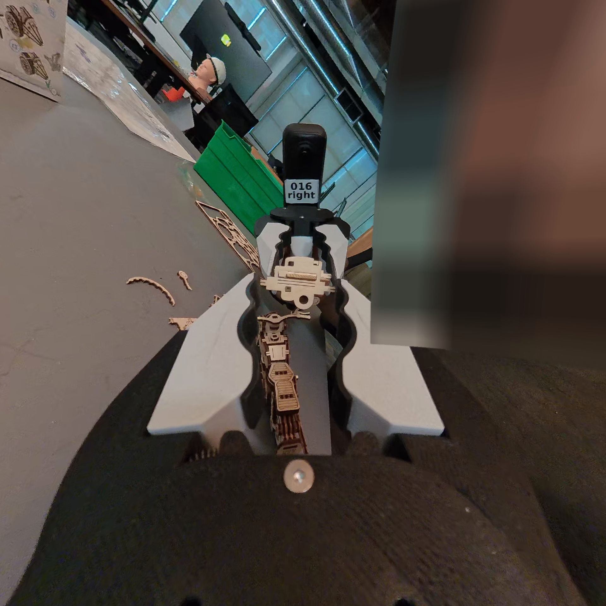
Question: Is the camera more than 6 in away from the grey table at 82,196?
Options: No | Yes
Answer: Yes

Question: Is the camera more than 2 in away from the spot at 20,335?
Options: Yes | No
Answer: Yes

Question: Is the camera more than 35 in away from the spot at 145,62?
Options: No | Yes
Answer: Yes

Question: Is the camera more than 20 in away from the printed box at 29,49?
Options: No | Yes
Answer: No

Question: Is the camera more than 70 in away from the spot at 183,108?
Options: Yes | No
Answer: Yes

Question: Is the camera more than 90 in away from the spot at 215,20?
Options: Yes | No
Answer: Yes

